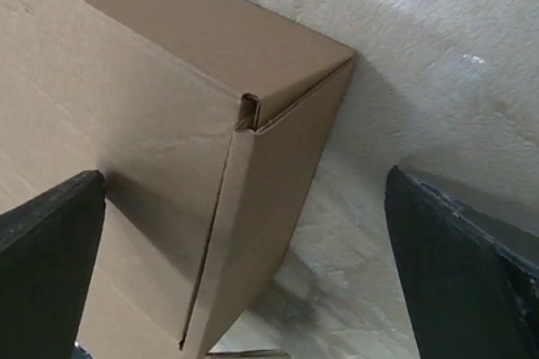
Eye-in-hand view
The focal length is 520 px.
Prompt: Is the box located at (51,51) sitting left or right of the fingertips?
Response: left

Prompt: How far away does the box located at (51,51) sit from the point where this was shot (centimeters)?
Response: approx. 14.7 centimeters

